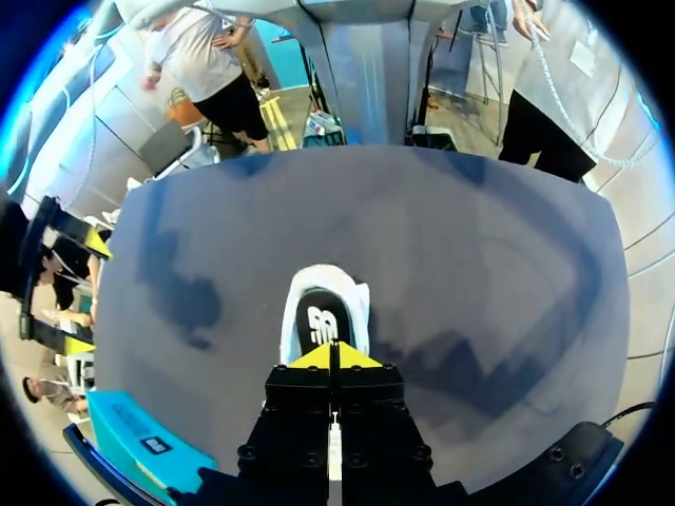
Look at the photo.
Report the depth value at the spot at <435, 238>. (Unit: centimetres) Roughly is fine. 31
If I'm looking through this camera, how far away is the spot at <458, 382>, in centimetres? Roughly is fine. 24
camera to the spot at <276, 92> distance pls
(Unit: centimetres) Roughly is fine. 190
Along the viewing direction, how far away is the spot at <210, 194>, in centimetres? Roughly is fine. 42
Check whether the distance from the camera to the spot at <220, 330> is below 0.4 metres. Yes.
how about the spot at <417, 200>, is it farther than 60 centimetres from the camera No.
